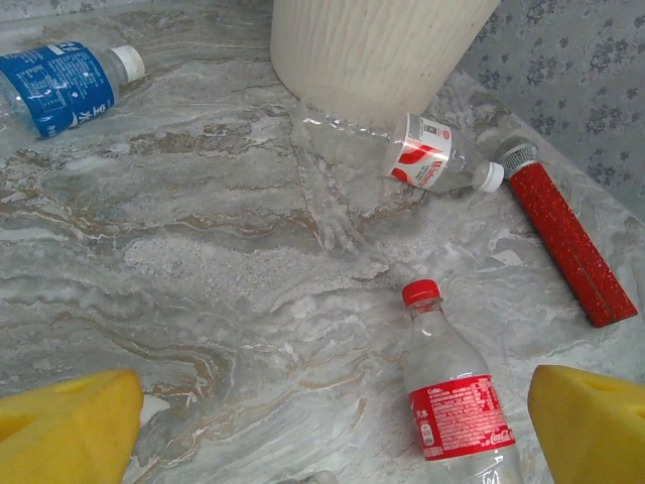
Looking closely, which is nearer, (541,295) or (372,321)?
(372,321)

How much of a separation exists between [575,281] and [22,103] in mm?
526

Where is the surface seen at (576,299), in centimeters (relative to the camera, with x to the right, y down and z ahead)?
(26.5, 6.1, 41.6)

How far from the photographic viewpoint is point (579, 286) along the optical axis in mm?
401

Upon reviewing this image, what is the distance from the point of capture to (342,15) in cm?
36.1

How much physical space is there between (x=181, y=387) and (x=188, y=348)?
0.028 meters

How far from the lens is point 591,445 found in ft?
0.236

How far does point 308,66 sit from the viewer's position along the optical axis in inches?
16.59

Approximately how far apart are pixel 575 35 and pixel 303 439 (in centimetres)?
62.4

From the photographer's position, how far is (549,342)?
0.377 metres

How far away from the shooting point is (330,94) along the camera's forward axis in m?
0.431

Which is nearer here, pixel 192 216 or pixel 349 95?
pixel 192 216

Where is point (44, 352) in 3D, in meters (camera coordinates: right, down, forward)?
(-0.191, 0.074, 0.265)

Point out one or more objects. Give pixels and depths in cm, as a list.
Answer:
- bench [203, 253]: 33.2 cm
- red-capped bottle [459, 393]: 26.4 cm

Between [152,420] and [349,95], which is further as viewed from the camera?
[349,95]

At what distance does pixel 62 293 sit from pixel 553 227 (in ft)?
1.511

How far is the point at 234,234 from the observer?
0.349 metres

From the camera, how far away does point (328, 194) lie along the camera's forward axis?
1.315 ft
